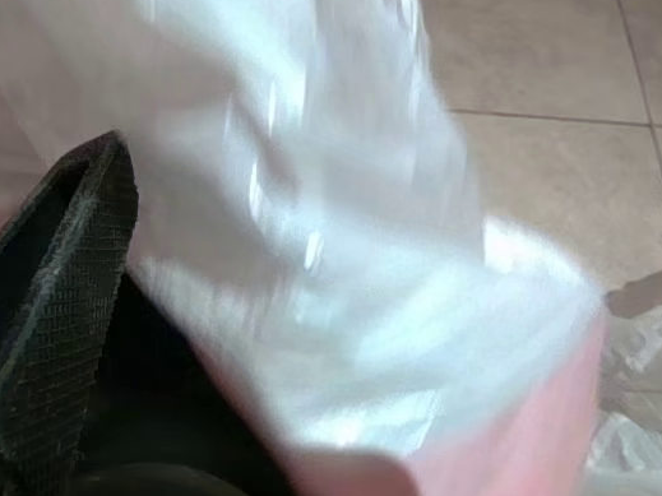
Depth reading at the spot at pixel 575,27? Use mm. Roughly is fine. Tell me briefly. Close to 671 mm.
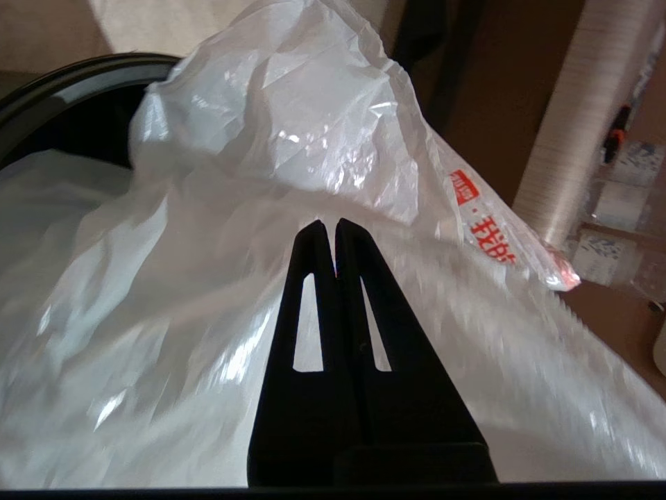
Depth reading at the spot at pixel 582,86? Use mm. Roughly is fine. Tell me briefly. Close to 618 mm.
